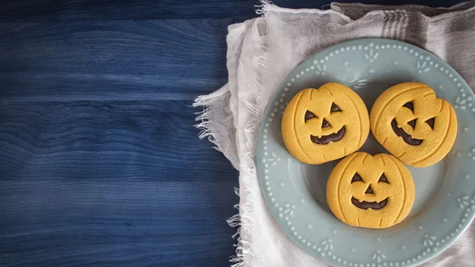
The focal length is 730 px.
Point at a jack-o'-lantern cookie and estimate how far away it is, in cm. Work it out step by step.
Position in the image: (324, 124)
Endpoints: (283, 140), (366, 107)
Size in pixels = sqrt((366 - 283)**2 + (140 - 107)**2) = 89 px
Actual size ~ 7.8 cm
Depth = focal length * actual size / size in pixels = 730 * 7.8 / 89 = 64.0 cm
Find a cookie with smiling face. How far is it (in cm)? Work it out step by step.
Position in the image: (414, 124)
Endpoints: (377, 98), (450, 149)
Size in pixels = sqrt((450 - 377)**2 + (149 - 98)**2) = 89 px
Actual size ~ 7.7 cm
Depth = focal length * actual size / size in pixels = 730 * 7.7 / 89 = 63.2 cm
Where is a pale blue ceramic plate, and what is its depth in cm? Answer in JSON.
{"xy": [433, 183], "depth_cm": 66.2}
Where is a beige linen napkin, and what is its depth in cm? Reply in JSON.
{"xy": [262, 79], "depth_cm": 67.5}
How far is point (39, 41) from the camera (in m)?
0.710
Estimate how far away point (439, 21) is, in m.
0.669
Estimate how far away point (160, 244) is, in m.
0.694
